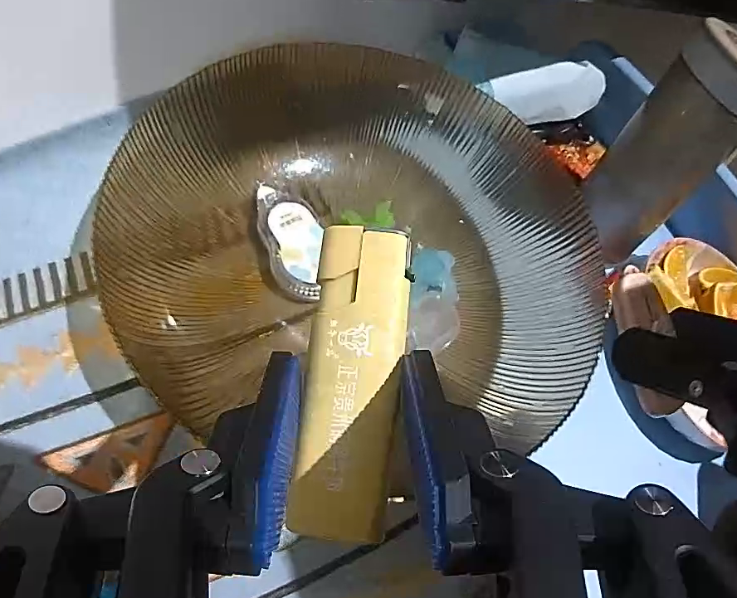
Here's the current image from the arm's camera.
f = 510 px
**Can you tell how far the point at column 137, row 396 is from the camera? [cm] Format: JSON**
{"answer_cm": 24.5}

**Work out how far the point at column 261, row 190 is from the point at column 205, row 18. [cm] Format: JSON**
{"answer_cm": 11.5}

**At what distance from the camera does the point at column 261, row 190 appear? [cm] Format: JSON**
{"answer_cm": 30.2}

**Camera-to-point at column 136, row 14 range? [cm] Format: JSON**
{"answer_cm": 23.9}

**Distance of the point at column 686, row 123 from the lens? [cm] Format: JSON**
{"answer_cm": 25.6}

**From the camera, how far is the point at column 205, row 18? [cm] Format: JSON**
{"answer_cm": 26.8}

